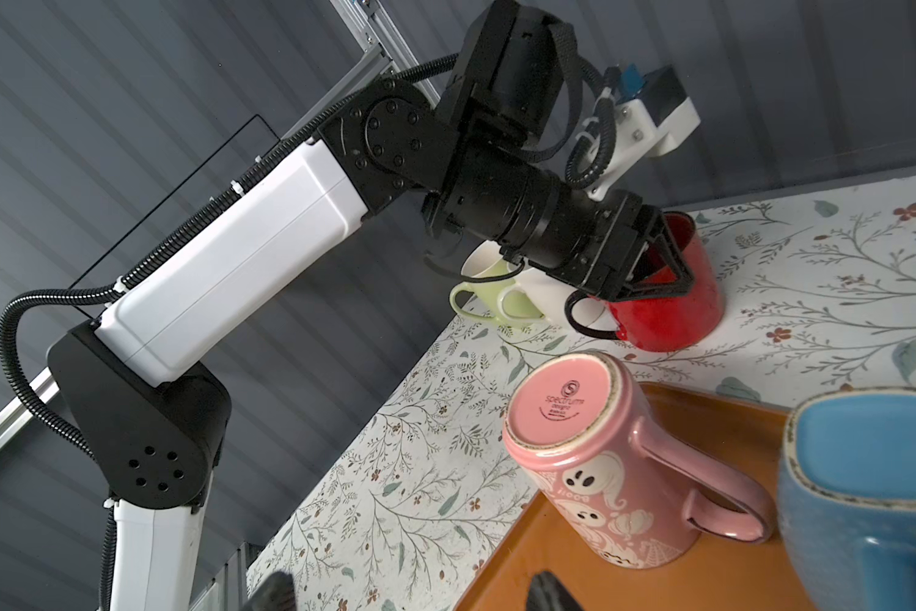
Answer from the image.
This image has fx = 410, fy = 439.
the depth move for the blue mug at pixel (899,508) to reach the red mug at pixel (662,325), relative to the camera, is farther
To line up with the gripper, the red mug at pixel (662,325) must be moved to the left in this image.
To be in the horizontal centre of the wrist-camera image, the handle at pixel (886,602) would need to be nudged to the left.
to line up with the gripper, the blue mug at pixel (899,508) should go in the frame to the left.
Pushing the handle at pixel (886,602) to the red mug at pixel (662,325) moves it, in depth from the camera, farther
